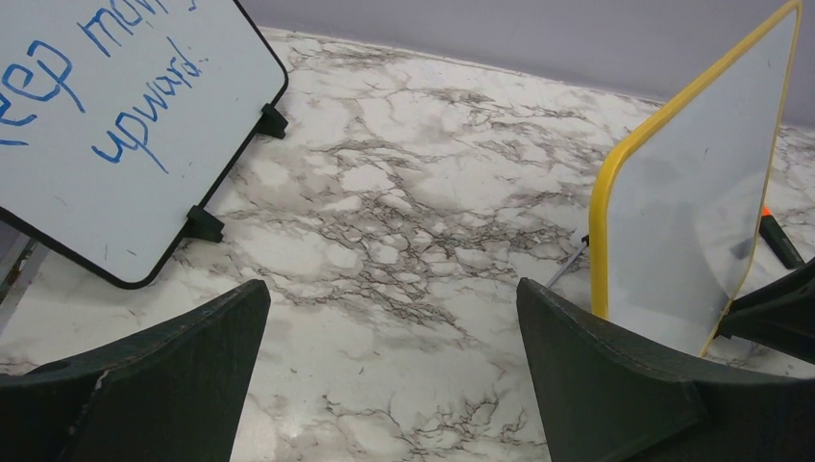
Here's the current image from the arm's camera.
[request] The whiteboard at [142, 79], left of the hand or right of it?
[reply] Left
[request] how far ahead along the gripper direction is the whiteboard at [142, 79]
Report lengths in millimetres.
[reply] About 235 millimetres
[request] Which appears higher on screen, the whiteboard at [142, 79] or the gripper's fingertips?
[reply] The whiteboard at [142, 79]
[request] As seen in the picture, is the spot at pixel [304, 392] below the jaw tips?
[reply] Yes
